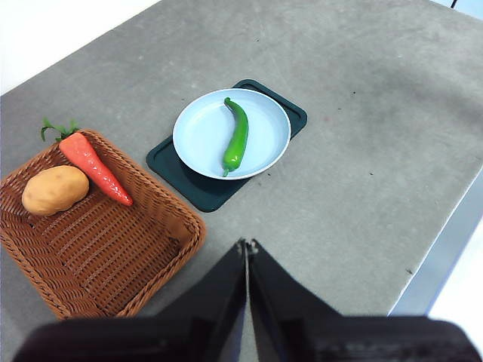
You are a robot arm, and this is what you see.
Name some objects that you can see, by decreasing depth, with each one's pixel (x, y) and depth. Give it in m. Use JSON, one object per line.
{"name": "light blue plate", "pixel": [202, 132], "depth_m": 0.613}
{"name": "green chili pepper", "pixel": [233, 155], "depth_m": 0.554}
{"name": "dark green tray", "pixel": [207, 194], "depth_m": 0.542}
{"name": "red carrot", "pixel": [73, 145], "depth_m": 0.510}
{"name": "brown potato", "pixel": [51, 191], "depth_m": 0.483}
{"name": "brown wicker basket", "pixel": [99, 256], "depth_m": 0.482}

